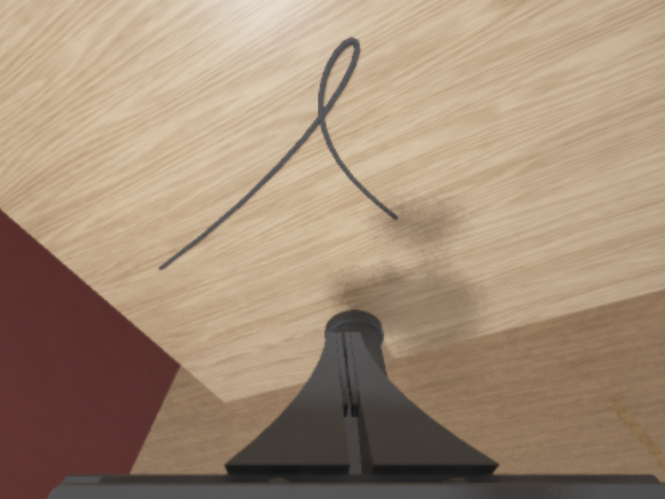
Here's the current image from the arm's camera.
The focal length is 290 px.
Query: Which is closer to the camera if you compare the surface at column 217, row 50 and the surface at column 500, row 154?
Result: surface at column 217, row 50
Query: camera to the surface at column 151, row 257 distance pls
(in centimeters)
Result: 36.8
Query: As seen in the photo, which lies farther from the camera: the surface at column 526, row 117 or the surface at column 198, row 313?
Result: surface at column 198, row 313
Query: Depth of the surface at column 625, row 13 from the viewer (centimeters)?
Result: 25.4
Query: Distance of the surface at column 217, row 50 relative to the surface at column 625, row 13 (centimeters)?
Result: 34.6
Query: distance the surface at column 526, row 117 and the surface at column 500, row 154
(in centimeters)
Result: 3.8
